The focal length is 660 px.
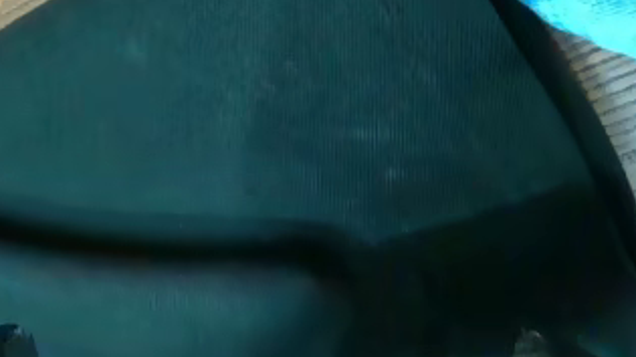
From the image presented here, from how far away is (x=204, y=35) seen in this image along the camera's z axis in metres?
0.162

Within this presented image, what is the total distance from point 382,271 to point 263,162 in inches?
1.79

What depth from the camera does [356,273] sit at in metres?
0.189

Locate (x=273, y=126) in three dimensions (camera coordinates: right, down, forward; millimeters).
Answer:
(-12, -14, 172)

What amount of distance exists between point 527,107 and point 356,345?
8.5 centimetres

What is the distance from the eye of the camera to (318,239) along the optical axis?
0.187 meters

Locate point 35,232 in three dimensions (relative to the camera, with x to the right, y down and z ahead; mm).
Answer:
(-92, 18, 208)

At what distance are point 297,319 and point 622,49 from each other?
111 millimetres

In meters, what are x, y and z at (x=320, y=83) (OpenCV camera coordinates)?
(0.000, -0.024, 0.162)

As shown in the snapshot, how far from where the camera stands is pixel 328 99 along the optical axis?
0.164 meters

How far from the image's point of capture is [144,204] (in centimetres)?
19.3

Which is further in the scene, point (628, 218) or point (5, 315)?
point (5, 315)

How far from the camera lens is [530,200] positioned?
168mm

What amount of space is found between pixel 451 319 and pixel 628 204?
56mm

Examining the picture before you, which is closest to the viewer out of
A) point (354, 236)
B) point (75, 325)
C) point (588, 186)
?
point (588, 186)

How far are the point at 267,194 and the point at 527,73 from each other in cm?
7.5

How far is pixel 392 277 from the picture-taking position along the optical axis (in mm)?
187

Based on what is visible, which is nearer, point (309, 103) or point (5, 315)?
point (309, 103)

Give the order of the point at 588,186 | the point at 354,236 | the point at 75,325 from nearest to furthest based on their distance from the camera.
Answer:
the point at 588,186 → the point at 354,236 → the point at 75,325

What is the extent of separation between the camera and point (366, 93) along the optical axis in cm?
16.1

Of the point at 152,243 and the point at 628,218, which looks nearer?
the point at 628,218

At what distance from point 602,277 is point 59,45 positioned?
15.5 centimetres

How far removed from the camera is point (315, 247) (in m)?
0.188
